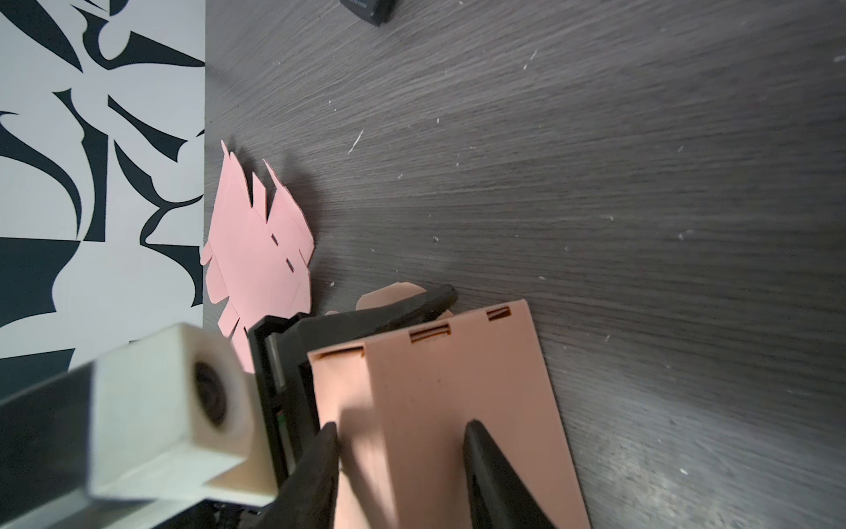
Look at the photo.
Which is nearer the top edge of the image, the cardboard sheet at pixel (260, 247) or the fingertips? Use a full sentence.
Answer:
The cardboard sheet at pixel (260, 247) is closer to the top edge than the fingertips.
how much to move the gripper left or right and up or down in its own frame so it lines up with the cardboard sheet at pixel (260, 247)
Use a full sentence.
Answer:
To center the cardboard sheet at pixel (260, 247) on the tool axis, the gripper moves 175 millimeters left and 56 millimeters down.
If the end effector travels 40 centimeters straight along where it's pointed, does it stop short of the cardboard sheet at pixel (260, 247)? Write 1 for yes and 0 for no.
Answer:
0
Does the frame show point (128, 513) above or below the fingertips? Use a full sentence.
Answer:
In the frame, point (128, 513) is below the fingertips.
